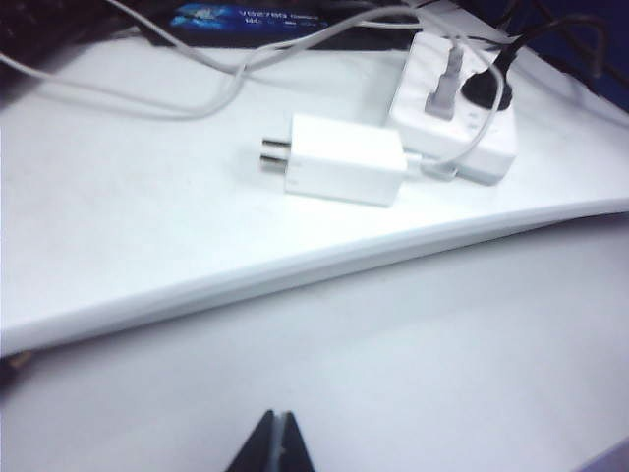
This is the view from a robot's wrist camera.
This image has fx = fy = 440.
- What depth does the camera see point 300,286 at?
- Approx. 27.2 cm.
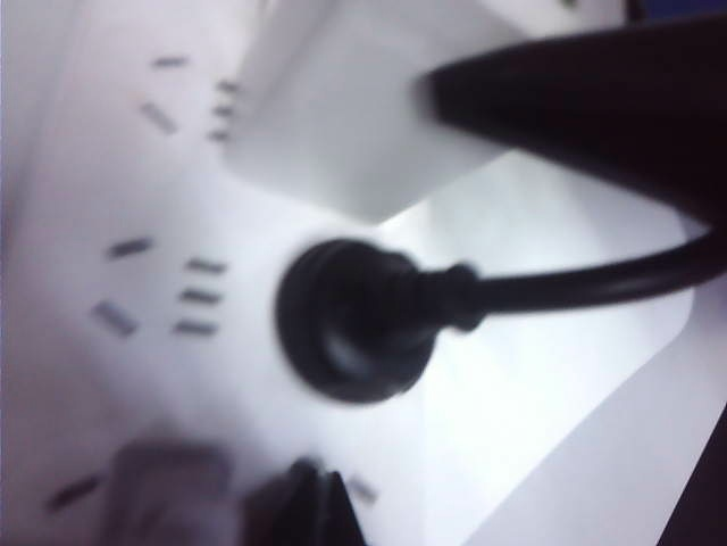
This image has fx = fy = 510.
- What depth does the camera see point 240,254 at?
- Approx. 10.9 cm.
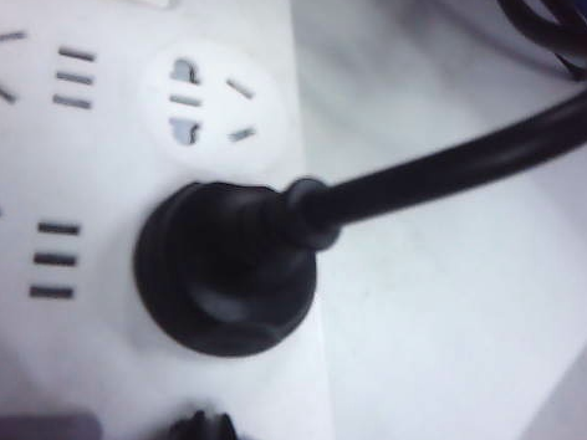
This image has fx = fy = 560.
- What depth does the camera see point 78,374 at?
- Approx. 9.2 cm.
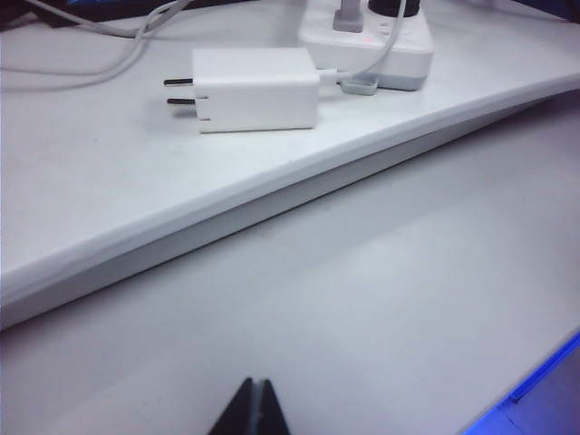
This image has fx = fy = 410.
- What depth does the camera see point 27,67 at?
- Approx. 27.5 cm.
